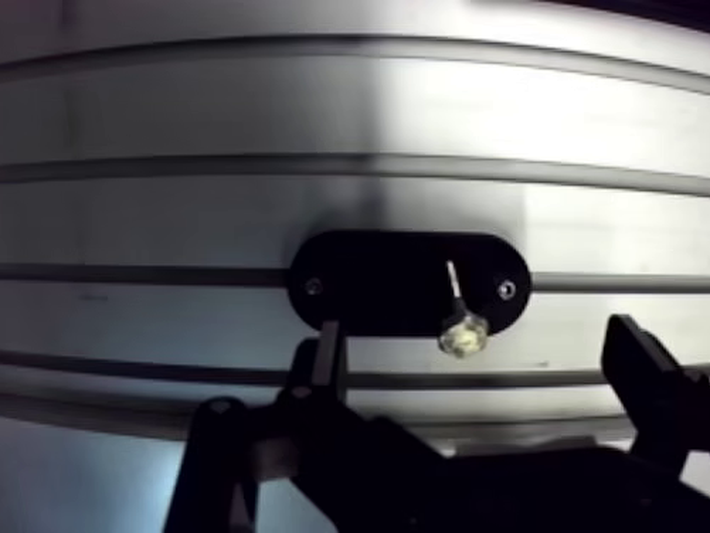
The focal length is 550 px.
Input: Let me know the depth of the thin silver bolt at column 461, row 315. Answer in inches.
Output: 7.6 inches
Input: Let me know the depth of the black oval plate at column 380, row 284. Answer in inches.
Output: 8.9 inches
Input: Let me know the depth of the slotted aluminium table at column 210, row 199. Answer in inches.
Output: 9.0 inches
